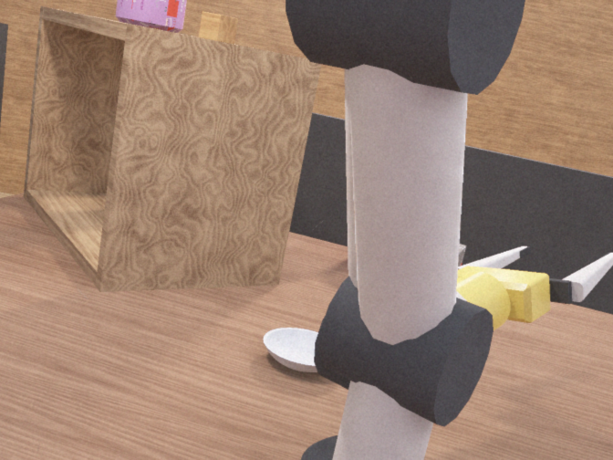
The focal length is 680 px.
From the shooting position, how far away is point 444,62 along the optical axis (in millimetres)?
261

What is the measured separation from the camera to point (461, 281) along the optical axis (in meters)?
0.531

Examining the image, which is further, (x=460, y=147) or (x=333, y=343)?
(x=333, y=343)

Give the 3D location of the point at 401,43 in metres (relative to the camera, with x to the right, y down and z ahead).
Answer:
(0.038, -0.074, 0.268)

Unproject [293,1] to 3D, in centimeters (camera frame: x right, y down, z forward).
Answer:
(-0.6, -9.8, 29.0)

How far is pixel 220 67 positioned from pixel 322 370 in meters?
0.381

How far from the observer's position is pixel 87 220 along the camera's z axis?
0.906 m

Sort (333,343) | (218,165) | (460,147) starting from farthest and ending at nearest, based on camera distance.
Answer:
(218,165) → (333,343) → (460,147)

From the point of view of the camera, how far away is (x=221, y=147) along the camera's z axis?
2.453ft

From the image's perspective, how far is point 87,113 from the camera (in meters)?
1.010

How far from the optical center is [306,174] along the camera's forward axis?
1.313 meters

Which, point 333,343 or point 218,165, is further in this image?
point 218,165

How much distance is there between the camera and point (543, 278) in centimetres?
54.8

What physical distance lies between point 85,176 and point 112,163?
1.221ft

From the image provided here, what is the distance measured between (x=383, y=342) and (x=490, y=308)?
16.8cm

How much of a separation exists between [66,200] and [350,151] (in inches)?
29.17

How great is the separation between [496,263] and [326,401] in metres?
0.214

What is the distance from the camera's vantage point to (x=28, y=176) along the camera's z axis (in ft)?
3.252

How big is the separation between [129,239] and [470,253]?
28.93 inches

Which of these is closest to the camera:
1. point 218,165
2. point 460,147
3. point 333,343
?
point 460,147

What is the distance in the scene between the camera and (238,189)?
0.777 m

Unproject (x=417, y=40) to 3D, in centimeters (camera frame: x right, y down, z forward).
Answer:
(4.3, -7.3, 26.2)
